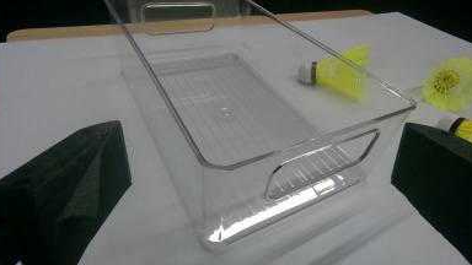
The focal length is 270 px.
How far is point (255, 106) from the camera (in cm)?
28.7
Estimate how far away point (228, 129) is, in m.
0.252
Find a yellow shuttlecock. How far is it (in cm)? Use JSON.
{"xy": [457, 79], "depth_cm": 32.8}
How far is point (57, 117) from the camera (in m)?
0.236
